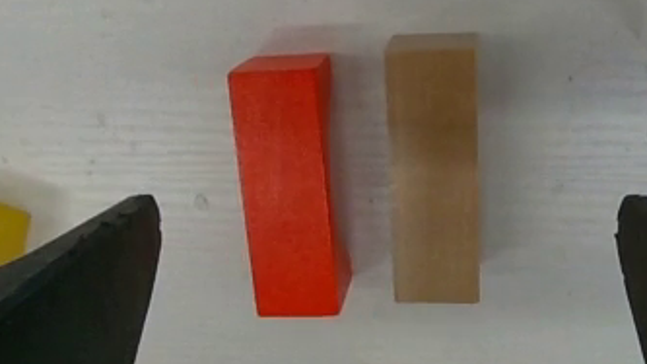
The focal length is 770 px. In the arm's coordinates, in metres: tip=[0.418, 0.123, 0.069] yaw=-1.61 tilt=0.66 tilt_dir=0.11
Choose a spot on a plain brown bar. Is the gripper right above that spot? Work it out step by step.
Plain brown bar: pixel (433, 168)
Where the gripper would land: (420, 123)
Error right in the image: about 0.004 m
Error up in the image: about -0.013 m
Image right, in the arm's axes = (cos(yaw), sin(yaw)) = (cos(-1.61), sin(-1.61)) = (-0.039, -0.999)
Image up, in the arm's axes = (-sin(yaw), cos(yaw)) = (0.999, -0.039)
Move = error right * image right + error up * image up = 0.004 * (-0.039, -0.999) + (-0.013) * (0.999, -0.039) = (-0.013, -0.003) m
Goal = tip + move = (0.418, 0.123) + (-0.013, -0.003) = (0.405, 0.120) m
Length of the move = sqrt((-0.013)^2 + (-0.003)^2) = 0.013 m
Lined up (within 0.02 m)? 0.013 < 0.02, so yes
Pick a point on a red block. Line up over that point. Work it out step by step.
Red block: pixel (290, 184)
Where the gripper would land: (420, 123)
Error right in the image: about -0.036 m
Error up in the image: about -0.018 m
Image right, in the arm's axes = (cos(yaw), sin(yaw)) = (cos(-1.61), sin(-1.61)) = (-0.039, -0.999)
Image up, in the arm's axes = (-sin(yaw), cos(yaw)) = (0.999, -0.039)
Move = error right * image right + error up * image up = -0.036 * (-0.039, -0.999) + (-0.018) * (0.999, -0.039) = (-0.017, 0.037) m
Goal = tip + move = (0.418, 0.123) + (-0.017, 0.037) = (0.401, 0.160) m
Length of the move = sqrt((-0.017)^2 + 0.037^2) = 0.041 m
Already lined up (within 0.02 m)? 0.041 >= 0.02, so no
